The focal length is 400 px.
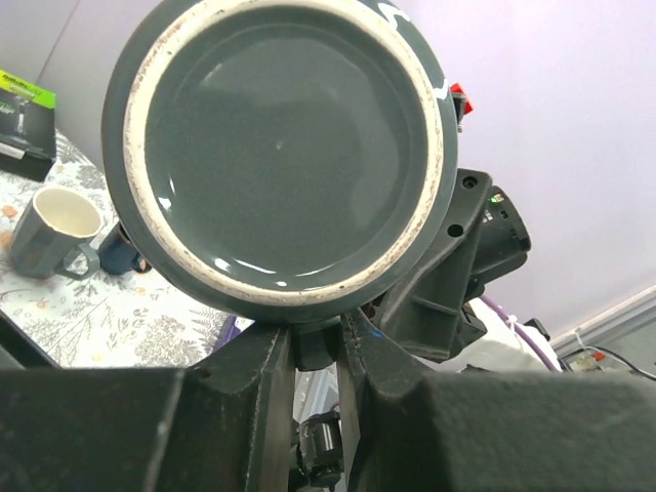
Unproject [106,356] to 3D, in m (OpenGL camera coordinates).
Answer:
(-0.290, -0.144, -0.540)

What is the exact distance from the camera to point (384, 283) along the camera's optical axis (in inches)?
3.88

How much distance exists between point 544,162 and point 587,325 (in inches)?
12.68

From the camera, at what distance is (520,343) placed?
0.421 meters

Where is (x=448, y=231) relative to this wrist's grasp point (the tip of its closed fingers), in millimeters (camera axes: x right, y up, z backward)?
(66, 27, -53)

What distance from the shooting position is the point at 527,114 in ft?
2.024

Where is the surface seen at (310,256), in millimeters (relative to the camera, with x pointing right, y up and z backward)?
(-2, -2, -98)

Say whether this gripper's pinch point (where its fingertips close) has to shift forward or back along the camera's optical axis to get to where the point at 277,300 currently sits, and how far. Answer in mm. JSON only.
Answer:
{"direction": "back", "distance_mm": 55}

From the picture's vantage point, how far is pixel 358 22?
3.39 inches

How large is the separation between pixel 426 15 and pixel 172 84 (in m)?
0.621

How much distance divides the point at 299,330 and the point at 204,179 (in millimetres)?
46

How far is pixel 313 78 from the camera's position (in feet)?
0.298

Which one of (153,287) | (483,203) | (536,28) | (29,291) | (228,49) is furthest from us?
(153,287)

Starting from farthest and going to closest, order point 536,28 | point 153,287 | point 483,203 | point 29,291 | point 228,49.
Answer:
point 153,287 → point 536,28 → point 29,291 → point 483,203 → point 228,49

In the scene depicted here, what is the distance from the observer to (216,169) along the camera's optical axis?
3.66 inches

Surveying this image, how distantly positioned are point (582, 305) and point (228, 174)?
817mm

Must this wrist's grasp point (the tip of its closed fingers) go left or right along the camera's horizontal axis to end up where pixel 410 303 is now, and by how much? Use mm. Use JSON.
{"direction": "right", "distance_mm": 43}

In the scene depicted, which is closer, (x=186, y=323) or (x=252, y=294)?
(x=252, y=294)

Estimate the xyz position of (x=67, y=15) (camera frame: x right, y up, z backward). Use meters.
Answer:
(-0.439, 0.406, -0.690)

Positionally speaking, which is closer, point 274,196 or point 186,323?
point 274,196

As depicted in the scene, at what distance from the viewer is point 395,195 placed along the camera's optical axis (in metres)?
0.098

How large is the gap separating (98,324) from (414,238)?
58.1cm

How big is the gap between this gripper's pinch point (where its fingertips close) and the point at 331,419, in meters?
0.480

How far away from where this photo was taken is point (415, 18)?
593 mm

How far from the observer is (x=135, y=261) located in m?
0.621
